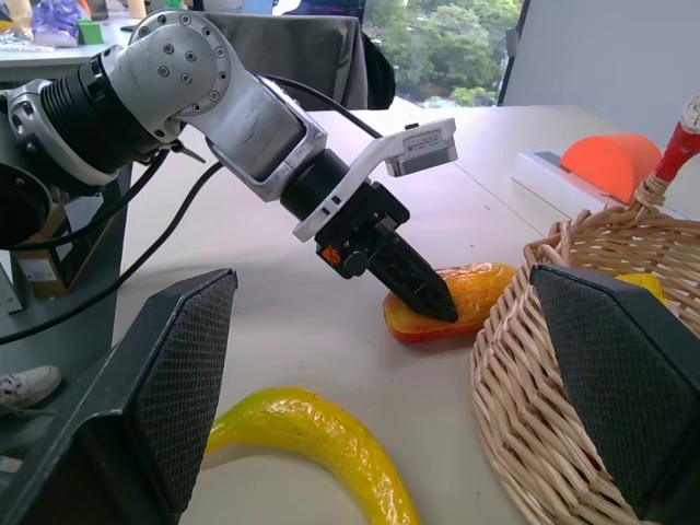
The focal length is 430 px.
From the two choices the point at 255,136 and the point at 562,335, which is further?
the point at 255,136

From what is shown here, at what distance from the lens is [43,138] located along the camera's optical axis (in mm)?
228

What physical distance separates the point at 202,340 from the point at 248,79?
7.68 inches

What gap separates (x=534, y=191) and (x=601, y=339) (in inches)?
18.79

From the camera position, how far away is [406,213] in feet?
0.874

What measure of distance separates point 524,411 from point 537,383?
0.055 ft

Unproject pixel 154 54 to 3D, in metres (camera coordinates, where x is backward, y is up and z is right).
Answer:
(-0.215, 0.105, -0.096)

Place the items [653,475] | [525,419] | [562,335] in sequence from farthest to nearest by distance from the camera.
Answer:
1. [525,419]
2. [562,335]
3. [653,475]

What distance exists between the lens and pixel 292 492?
0.206 metres

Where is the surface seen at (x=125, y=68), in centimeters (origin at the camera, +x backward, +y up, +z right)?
(-21.9, 9.9, -11.2)

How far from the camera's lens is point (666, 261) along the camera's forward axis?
0.880ft

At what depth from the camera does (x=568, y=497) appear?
0.560 feet

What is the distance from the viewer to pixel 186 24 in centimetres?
21.6

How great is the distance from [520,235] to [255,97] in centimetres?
31.2

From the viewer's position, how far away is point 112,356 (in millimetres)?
63

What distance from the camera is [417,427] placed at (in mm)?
239

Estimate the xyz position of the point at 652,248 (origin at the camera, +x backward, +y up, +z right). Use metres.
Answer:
(-0.268, 0.008, 0.193)

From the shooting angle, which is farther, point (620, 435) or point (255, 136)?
point (255, 136)

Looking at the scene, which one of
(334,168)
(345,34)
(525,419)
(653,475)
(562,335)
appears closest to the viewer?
(653,475)

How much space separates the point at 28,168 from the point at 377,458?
239 millimetres

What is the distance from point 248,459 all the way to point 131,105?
0.195m

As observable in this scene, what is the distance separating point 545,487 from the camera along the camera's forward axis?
7.15 inches
